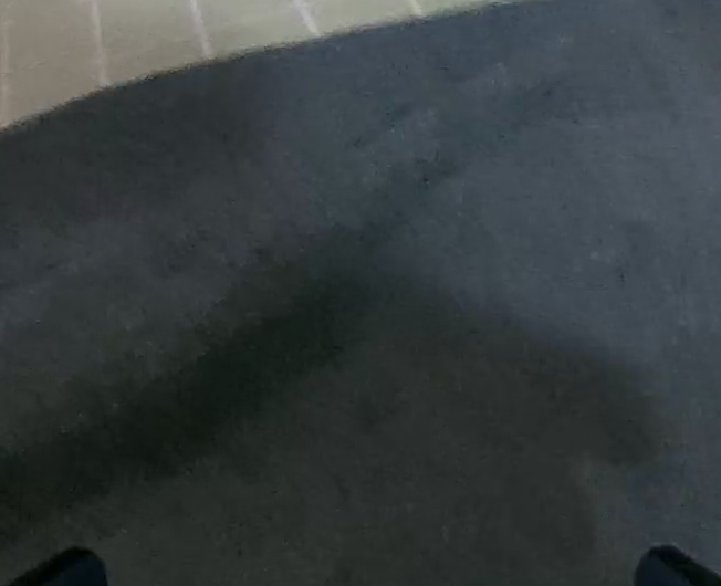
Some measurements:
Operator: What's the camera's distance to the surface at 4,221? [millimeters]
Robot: 226 mm.
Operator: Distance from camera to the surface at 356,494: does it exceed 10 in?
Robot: Nope.
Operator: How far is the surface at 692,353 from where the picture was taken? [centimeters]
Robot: 18.7 cm.
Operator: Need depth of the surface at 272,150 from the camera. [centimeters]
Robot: 23.6 cm.
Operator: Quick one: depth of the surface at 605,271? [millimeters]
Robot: 203 mm.
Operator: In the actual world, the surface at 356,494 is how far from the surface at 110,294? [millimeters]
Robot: 84 mm.
